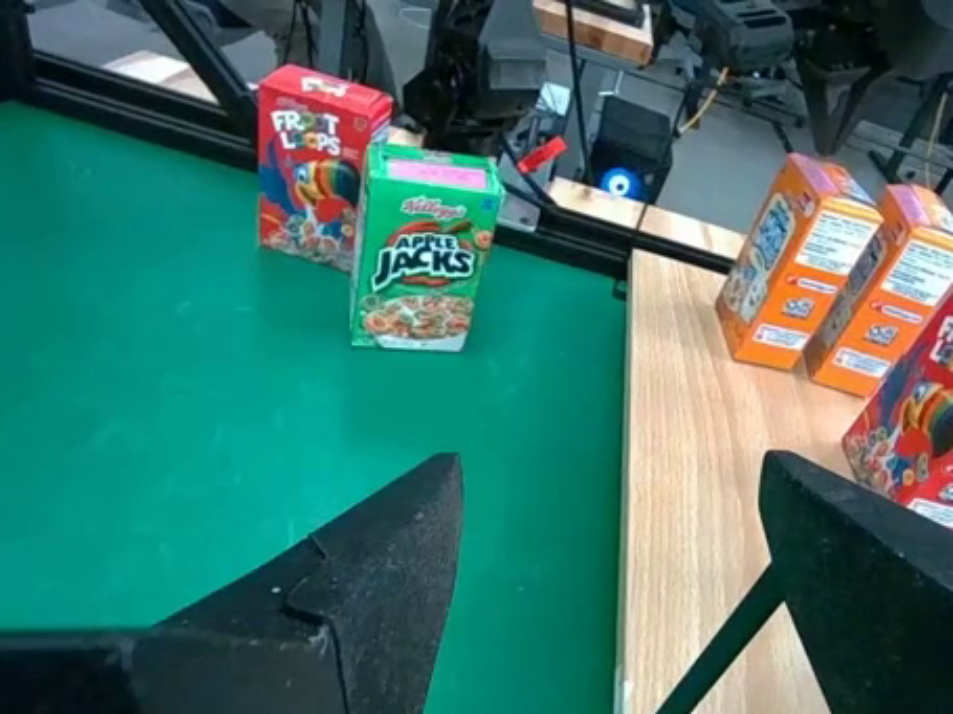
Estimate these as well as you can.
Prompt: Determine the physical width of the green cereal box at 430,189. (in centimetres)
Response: 7.2 centimetres

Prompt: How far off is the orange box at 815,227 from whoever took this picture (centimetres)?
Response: 39.6 centimetres

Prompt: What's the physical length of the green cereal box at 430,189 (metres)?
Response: 0.125 metres

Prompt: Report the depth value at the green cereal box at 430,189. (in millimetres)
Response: 373 millimetres

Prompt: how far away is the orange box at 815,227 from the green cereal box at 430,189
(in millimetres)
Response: 221 millimetres

